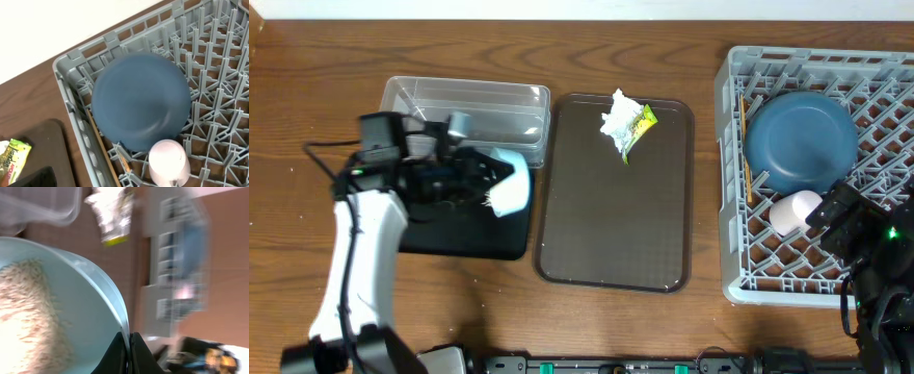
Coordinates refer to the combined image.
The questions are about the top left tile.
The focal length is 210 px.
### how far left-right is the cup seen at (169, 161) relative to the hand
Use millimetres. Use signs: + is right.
+23

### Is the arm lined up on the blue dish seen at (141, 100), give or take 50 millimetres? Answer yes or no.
No.

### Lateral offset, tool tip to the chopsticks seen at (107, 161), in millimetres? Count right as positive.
-93

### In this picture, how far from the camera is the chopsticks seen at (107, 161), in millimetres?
415

